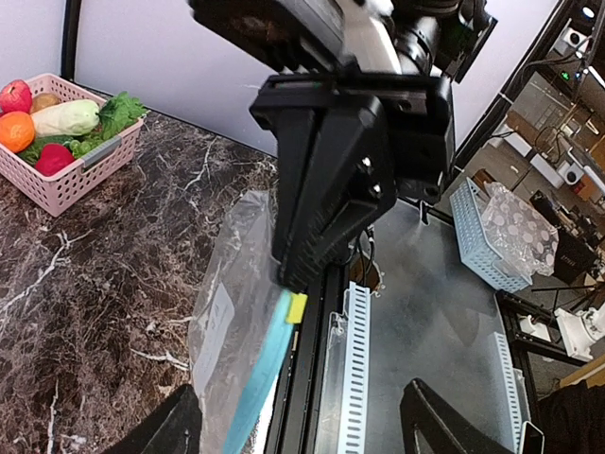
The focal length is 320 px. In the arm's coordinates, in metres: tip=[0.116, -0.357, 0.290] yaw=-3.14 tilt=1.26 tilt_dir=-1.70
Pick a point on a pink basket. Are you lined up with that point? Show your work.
Pink basket: at (55, 193)
Going straight down, the gripper lands: below the picture
Gap right in the picture ~ -0.264 m
Gap up in the picture ~ 0.258 m
Picture right, in the arm's axes = (cos(yaw), sin(yaw)) = (cos(-3.14), sin(-3.14)) = (-1.000, -0.002)
Picture up, in the arm's axes = (-sin(yaw), cos(yaw)) = (0.002, -1.000)
Move = gap right * picture right + gap up * picture up = -0.264 * (-1.000, -0.002) + 0.258 * (0.002, -1.000) = (0.265, -0.257) m
Goal = tip + move = (0.116, -0.357) + (0.265, -0.257) = (0.381, -0.614) m
Length of the move = sqrt(0.265**2 + (-0.257)**2) = 0.369 m
Lined up (within 0.02 m)? 0.369 >= 0.02, so no
